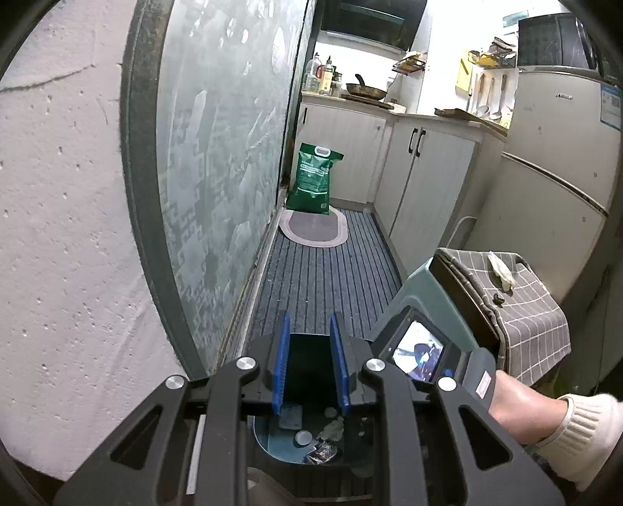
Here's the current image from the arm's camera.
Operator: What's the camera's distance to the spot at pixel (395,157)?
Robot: About 122.0cm.
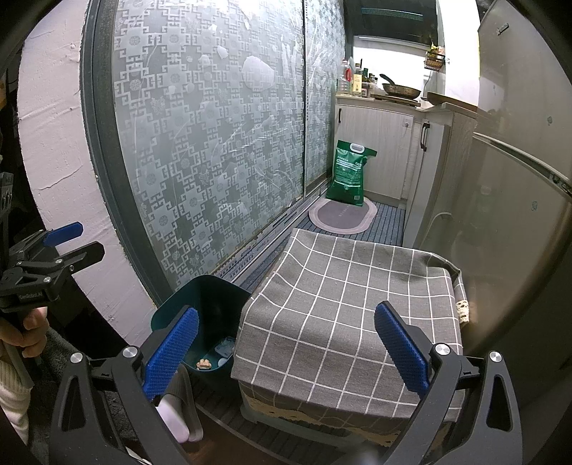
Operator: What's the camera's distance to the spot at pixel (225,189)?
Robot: About 68.9cm.
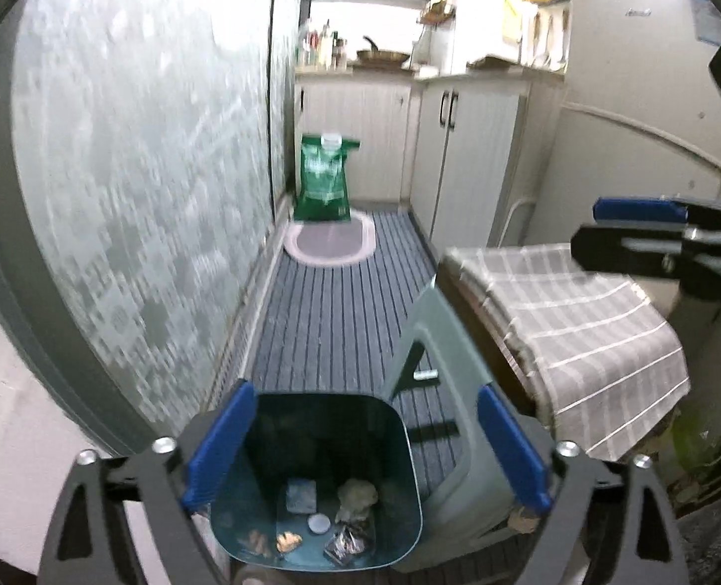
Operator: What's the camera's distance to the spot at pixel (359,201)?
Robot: About 153.5cm.
